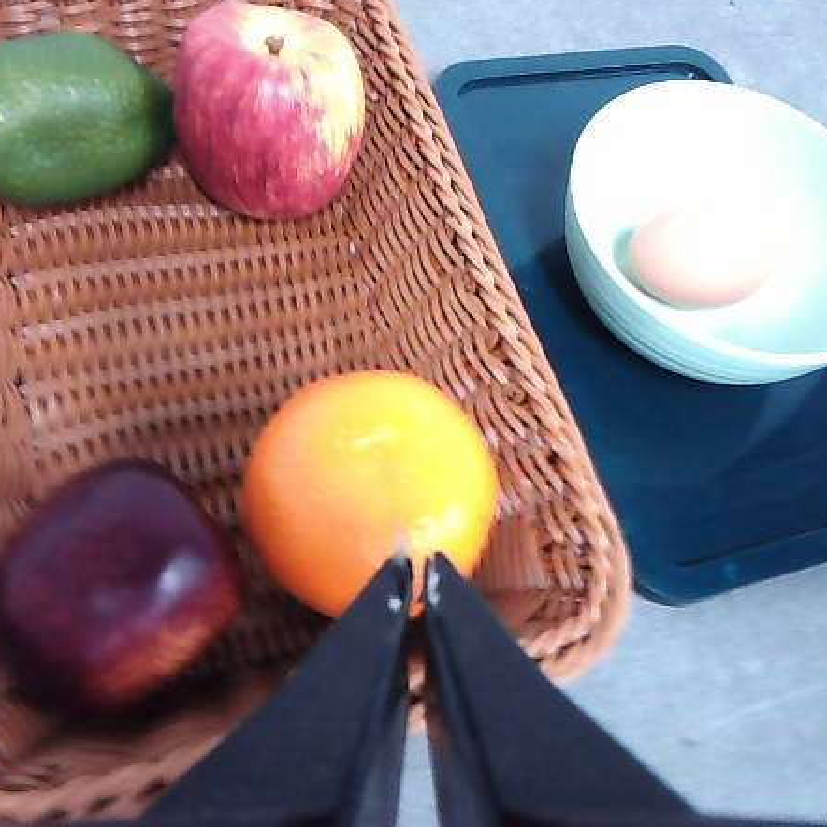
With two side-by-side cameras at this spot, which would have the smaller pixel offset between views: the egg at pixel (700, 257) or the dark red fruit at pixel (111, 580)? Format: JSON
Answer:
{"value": "the egg"}
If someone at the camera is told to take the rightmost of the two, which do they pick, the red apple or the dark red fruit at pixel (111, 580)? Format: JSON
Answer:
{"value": "the red apple"}
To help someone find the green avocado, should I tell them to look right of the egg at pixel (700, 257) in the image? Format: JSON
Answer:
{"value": "no"}
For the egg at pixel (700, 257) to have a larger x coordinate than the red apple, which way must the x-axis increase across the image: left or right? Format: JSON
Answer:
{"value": "right"}
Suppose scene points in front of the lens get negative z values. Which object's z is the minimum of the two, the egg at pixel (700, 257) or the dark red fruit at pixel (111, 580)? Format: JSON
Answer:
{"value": "the egg"}
